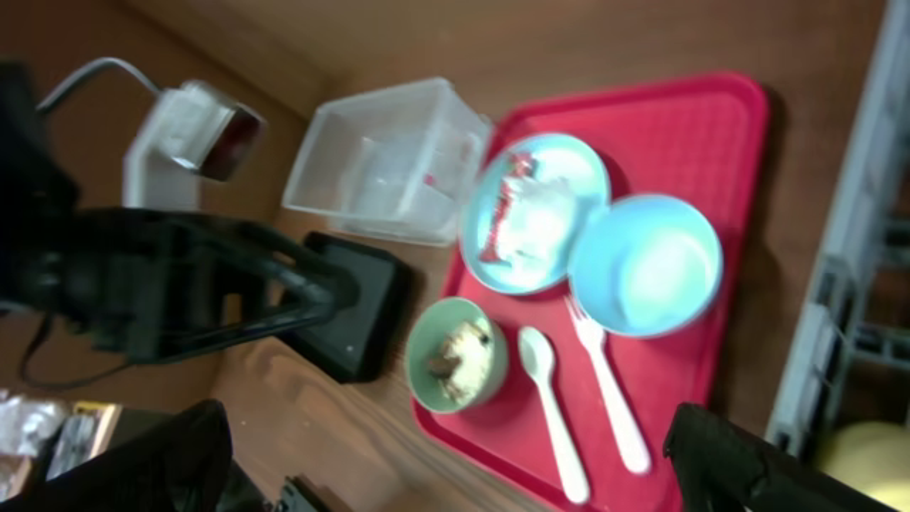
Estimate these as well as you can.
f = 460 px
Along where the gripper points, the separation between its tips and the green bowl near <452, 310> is 37cm.
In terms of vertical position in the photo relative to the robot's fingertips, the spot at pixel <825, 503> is further down.
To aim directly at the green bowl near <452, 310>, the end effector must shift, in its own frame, down.
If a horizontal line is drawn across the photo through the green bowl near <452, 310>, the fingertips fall below it.
